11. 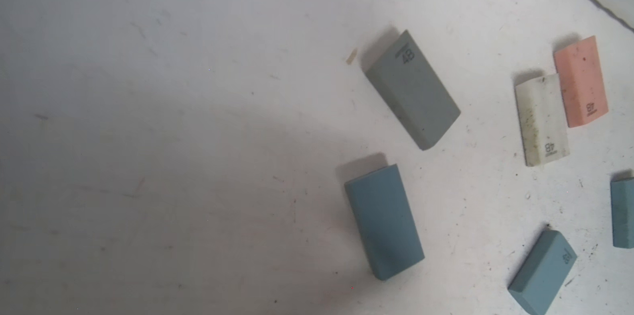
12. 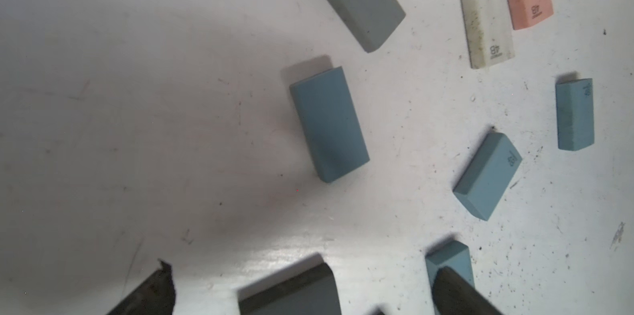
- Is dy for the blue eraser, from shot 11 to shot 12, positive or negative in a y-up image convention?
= positive
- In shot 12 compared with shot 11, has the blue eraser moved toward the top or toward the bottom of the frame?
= toward the top
